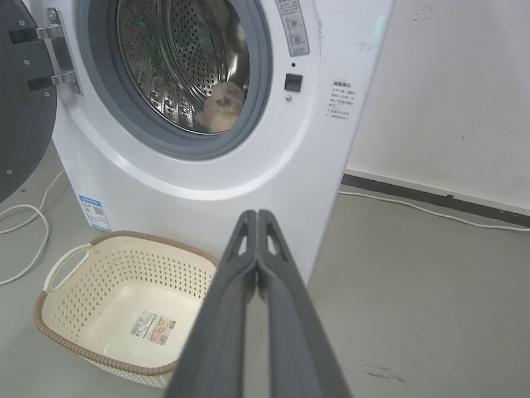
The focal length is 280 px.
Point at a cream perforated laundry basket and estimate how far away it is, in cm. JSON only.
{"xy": [116, 313], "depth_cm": 61.1}
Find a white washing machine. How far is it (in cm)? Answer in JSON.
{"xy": [195, 95], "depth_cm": 85.4}
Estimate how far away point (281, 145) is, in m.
0.443
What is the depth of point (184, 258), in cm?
59.2
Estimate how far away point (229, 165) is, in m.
0.504
